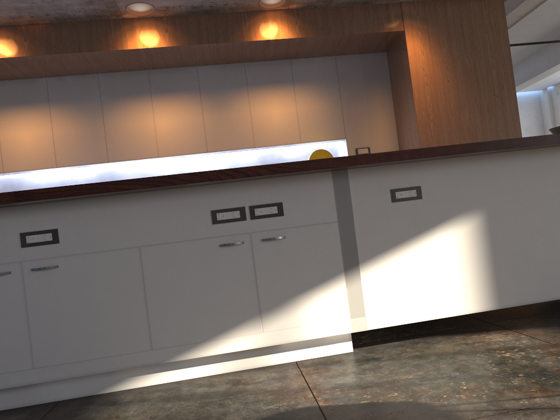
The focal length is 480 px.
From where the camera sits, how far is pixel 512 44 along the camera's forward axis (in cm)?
837

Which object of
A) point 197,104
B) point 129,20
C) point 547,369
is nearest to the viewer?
point 547,369

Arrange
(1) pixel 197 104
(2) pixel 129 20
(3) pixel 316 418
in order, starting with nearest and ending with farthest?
(3) pixel 316 418 → (2) pixel 129 20 → (1) pixel 197 104

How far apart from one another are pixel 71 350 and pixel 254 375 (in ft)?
2.74

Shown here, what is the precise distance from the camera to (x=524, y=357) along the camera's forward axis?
2.00 metres

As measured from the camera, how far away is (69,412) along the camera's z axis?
2051 millimetres

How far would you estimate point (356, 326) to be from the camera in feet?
7.84

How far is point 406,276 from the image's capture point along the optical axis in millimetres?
2433

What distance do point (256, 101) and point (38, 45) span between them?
2022 millimetres

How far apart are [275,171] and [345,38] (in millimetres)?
2974

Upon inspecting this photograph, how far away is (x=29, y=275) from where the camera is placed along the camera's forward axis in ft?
7.15

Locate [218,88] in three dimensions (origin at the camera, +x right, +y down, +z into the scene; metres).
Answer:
(-0.85, -1.35, 4.98)

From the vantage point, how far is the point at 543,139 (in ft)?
7.99

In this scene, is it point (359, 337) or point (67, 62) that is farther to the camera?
point (67, 62)

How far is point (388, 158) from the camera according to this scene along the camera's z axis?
7.60 feet

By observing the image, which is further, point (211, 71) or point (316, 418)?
point (211, 71)

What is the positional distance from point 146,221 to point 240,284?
526mm

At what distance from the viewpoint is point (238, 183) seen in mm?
2328

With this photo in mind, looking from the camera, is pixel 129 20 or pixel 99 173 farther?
pixel 99 173

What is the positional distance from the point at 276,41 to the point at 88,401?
11.7ft

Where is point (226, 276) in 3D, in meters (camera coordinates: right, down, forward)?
(-0.35, 0.27, 2.30)

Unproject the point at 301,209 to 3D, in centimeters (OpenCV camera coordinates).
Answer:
(0, -6, 237)

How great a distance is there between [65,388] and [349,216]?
155 cm
